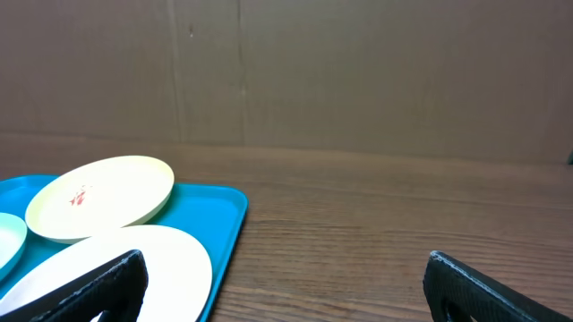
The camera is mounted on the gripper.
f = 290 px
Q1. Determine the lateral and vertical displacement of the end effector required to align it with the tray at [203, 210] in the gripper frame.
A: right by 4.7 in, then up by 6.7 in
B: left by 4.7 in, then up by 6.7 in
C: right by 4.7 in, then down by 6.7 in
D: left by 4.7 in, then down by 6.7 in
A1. D

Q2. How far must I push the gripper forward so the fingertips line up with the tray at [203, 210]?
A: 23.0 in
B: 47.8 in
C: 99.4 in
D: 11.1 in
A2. D

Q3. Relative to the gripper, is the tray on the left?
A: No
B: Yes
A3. B

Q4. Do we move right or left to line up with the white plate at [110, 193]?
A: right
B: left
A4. B

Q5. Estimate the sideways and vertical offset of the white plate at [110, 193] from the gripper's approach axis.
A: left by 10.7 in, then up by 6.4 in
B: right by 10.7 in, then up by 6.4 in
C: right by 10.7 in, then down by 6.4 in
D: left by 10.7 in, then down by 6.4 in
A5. D

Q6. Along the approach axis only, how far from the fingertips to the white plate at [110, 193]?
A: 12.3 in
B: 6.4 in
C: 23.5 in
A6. A

